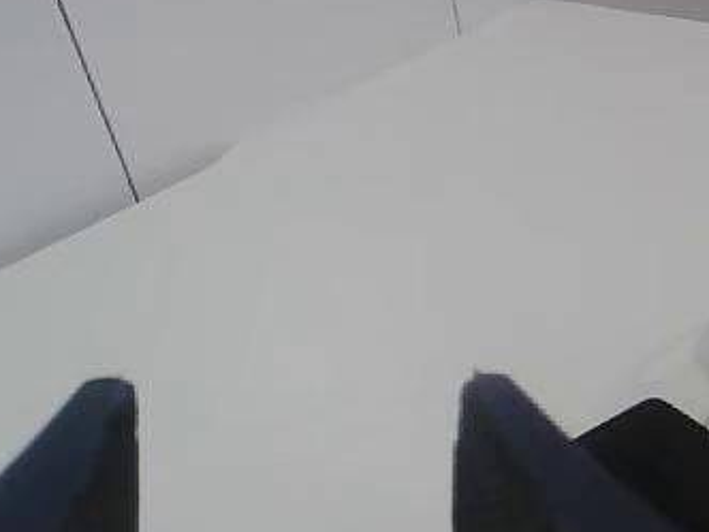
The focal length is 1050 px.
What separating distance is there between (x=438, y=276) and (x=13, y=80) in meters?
0.436

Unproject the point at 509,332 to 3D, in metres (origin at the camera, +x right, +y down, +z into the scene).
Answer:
(0.096, 0.041, 0.673)

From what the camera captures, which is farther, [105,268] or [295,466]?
[105,268]

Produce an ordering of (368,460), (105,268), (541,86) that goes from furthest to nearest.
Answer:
(541,86)
(105,268)
(368,460)

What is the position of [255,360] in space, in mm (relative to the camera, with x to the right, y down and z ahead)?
(-67, 63, 715)

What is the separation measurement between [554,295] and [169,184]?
47.0 cm

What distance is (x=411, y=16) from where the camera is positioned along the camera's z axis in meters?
1.107

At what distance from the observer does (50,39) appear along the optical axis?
917mm

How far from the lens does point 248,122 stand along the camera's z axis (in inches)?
41.57

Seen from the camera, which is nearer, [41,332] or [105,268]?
[41,332]

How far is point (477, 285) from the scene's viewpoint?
28.58 inches

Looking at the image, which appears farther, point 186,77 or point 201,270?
point 186,77

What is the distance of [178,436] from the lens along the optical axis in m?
0.664

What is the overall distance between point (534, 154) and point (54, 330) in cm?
41.2

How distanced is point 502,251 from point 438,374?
0.137 metres

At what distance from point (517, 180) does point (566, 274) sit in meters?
0.144

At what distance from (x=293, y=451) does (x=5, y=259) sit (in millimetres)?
468

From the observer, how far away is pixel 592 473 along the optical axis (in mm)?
99

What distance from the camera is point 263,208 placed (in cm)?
91.0

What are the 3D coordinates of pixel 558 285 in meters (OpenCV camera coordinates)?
(0.132, 0.012, 0.702)

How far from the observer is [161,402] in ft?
2.295

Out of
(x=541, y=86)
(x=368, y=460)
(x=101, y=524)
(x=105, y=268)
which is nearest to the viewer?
(x=101, y=524)

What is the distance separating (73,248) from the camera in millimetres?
938
